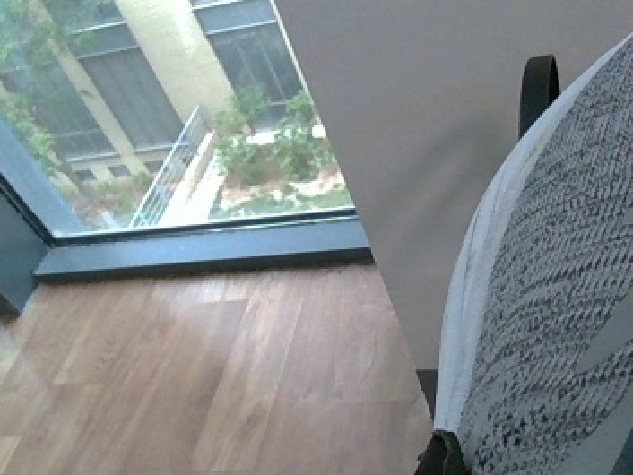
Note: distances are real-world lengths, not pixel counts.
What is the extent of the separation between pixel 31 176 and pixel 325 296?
2.158ft

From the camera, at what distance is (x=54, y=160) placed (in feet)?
4.803

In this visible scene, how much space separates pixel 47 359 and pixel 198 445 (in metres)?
0.428

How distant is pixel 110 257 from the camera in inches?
58.22

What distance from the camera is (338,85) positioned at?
615mm

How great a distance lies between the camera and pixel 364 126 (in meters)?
0.639

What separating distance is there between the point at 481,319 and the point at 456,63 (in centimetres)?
48.7

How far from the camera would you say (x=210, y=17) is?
112.2 cm

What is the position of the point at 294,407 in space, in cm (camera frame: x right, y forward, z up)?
(-3.2, 108.3, -25.9)

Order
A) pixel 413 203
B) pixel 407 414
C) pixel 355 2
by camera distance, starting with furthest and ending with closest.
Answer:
pixel 407 414 → pixel 413 203 → pixel 355 2

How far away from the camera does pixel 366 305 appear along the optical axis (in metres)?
1.196

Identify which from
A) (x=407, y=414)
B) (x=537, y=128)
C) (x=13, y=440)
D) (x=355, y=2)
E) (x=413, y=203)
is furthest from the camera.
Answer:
(x=13, y=440)

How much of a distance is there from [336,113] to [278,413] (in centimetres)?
58.8

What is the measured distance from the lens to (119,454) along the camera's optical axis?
1.131m

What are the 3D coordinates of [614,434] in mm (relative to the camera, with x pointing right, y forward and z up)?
(31, 71, -21)

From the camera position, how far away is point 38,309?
1495 mm

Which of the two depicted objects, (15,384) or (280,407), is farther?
(15,384)

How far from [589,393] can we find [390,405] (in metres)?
0.973

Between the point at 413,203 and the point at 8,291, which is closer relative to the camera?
the point at 413,203

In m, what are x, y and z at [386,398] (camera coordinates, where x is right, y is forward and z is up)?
(0.103, 1.036, -0.238)

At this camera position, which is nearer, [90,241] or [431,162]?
[431,162]

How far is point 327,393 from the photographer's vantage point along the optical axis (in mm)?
1080

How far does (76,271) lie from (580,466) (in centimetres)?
149.6
